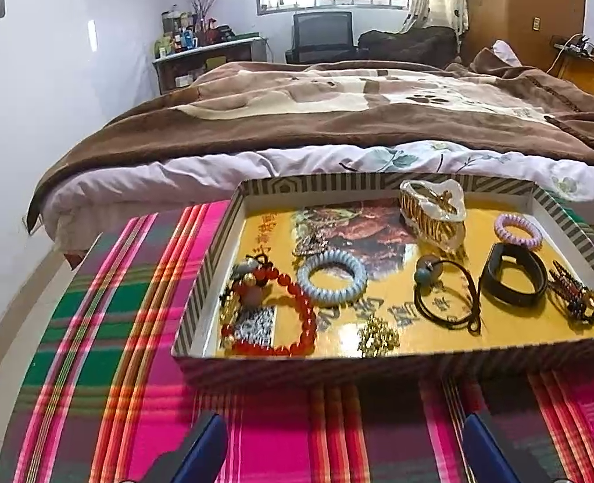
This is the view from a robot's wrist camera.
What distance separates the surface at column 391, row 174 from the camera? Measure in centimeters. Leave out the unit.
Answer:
35.9
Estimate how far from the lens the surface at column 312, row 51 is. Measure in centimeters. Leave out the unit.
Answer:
243.0
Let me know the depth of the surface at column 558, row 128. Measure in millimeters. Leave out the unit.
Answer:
900
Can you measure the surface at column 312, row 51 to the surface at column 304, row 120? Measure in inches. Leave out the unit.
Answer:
78.3
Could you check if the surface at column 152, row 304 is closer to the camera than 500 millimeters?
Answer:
Yep
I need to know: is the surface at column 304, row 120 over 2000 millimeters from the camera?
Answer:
Nope
